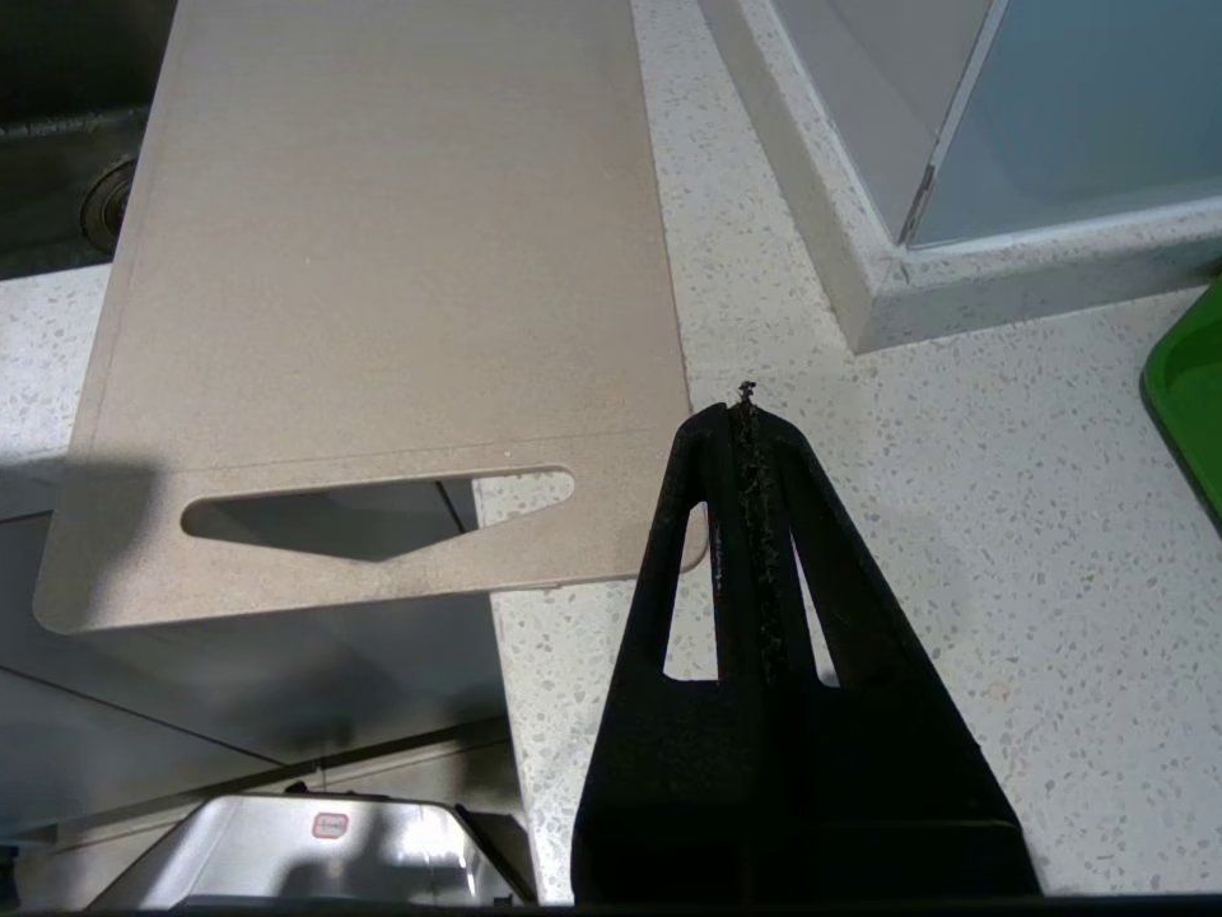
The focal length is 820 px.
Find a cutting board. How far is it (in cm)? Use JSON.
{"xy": [390, 279], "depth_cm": 36.5}
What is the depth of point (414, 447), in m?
0.329
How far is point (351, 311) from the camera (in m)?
0.357
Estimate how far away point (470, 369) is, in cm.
34.5
